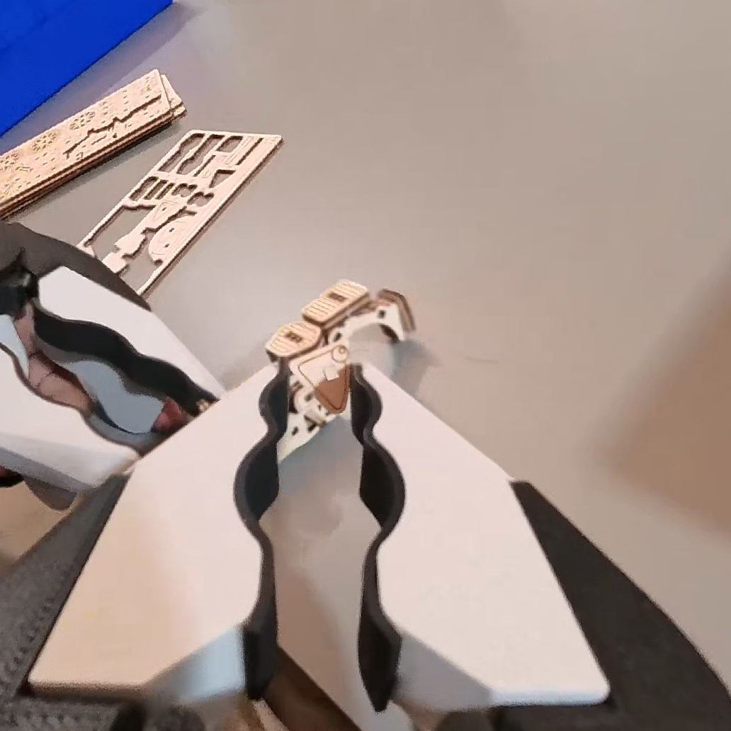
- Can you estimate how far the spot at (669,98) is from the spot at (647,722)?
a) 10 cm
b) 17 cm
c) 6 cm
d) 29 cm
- d
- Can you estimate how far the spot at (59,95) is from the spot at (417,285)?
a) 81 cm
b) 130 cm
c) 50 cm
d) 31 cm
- c
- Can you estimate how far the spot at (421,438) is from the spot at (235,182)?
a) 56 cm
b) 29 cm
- b
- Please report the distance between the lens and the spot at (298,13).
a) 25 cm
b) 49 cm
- b
